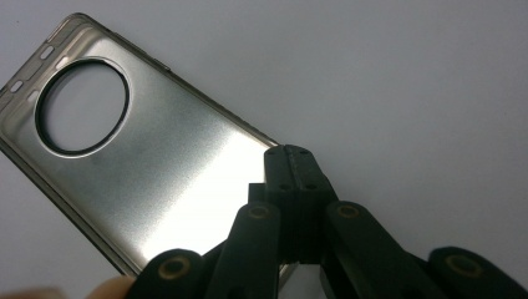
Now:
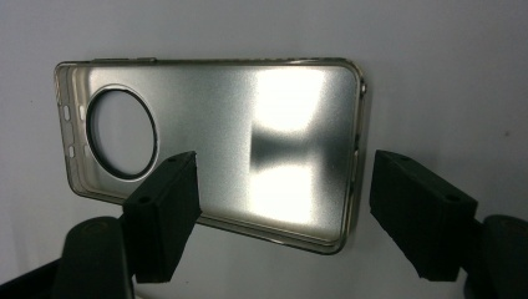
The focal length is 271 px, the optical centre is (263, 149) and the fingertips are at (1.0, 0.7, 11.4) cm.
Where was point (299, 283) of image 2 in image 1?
out of view
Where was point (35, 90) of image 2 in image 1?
[31, 13]
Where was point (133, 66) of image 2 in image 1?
[145, 62]
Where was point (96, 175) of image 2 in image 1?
[20, 124]
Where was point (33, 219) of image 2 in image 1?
out of view
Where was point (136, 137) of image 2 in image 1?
[94, 119]
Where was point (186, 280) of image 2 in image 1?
out of view
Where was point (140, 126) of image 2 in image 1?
[106, 112]
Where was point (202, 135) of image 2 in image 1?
[160, 157]
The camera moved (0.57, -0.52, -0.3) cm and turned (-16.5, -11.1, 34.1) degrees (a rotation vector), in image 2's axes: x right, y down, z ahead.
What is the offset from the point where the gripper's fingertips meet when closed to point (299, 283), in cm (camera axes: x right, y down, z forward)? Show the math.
Match in image 1: out of view, so can't triangulate
Depth ≈ 13.1 cm
Right of the camera = (x - centre x) × depth / focal length = (299 - 263) × 13.1 / 271 = 1.7 cm
Down from the camera = (y - centre y) × depth / focal length = (283 - 149) × 13.1 / 271 = 6.5 cm
Offset = (right, down, depth) - fingertips = (1.7, 6.5, 13.1) - (1.0, 0.7, 11.4) = (0.7, 5.8, 1.7) cm
Between the fingers? no
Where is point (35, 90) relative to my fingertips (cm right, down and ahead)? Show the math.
Match in image 1: (31, 13)
Lens distortion: small, but there's too little parallax to triangulate reliably
Depth ≈ 18.5 cm
Right of the camera ≈ -15.7 cm
Down from the camera ≈ -4.1 cm
Offset = (right, down, depth) - fingertips = (-15.7, -4.1, 18.5) - (1.0, 0.7, 11.4) = (-16.7, -4.8, 7.1) cm
Between the fingers? no
